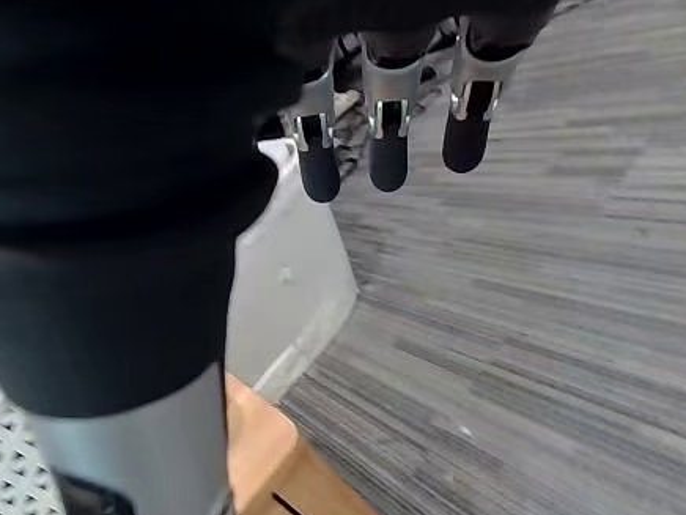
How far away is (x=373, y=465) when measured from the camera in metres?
0.856

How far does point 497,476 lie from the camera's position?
0.741 m

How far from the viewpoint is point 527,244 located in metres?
1.125

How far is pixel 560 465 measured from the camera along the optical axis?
0.712 m

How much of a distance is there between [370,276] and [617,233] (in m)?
0.578

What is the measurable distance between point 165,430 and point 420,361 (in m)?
0.966

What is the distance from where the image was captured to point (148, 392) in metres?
0.065

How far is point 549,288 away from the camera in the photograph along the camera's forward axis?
0.986 meters

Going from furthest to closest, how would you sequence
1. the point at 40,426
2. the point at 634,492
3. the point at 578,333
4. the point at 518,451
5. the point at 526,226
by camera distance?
the point at 526,226, the point at 578,333, the point at 518,451, the point at 634,492, the point at 40,426

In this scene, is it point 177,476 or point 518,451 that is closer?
point 177,476

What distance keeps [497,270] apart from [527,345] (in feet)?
0.802

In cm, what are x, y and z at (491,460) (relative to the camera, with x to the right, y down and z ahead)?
(22.8, 31.3, 76.3)

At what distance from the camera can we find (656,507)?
0.619 m

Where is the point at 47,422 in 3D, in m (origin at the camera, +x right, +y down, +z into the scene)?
(-0.040, 0.022, 0.065)

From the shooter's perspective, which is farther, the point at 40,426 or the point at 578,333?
the point at 578,333

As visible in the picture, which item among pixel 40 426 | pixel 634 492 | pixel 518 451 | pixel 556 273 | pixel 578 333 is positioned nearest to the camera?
pixel 40 426

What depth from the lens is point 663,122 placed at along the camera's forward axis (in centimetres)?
124.0

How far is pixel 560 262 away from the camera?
1033 millimetres

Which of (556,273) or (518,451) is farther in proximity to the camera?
(556,273)

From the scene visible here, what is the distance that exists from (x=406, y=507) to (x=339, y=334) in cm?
49.0

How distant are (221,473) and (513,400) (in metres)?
0.830

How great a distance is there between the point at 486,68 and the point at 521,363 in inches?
32.09

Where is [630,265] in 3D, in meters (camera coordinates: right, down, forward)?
(0.531, 0.015, 0.939)
